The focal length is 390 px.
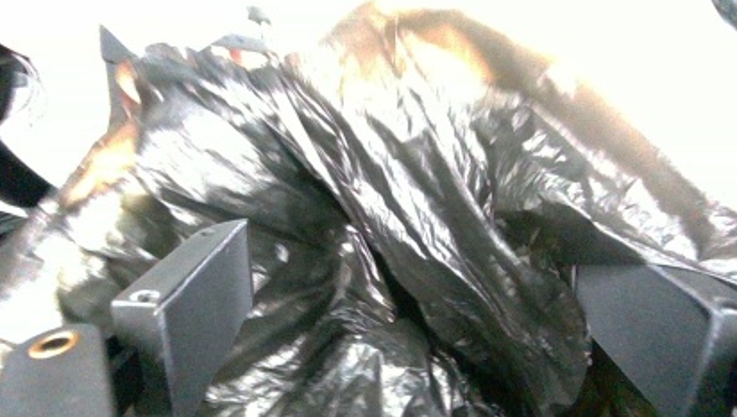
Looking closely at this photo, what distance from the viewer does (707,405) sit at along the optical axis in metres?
0.06

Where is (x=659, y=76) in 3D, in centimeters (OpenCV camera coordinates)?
(26.6, -12.1, 35.1)

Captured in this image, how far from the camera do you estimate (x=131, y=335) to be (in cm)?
6.1

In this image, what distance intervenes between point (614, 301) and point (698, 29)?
0.43 metres

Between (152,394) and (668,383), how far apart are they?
8.9 centimetres

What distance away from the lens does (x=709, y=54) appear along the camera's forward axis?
36.0 cm

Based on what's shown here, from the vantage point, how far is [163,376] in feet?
0.21

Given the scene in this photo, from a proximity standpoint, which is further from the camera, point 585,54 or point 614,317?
point 585,54

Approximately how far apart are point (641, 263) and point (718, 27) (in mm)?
448

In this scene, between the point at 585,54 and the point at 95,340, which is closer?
the point at 95,340

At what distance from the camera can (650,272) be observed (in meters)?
0.07

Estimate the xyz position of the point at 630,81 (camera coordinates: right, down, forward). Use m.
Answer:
(0.238, -0.115, 0.349)

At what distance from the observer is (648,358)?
0.07m

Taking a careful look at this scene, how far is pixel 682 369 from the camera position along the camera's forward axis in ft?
0.21

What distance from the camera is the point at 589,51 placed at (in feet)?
1.17
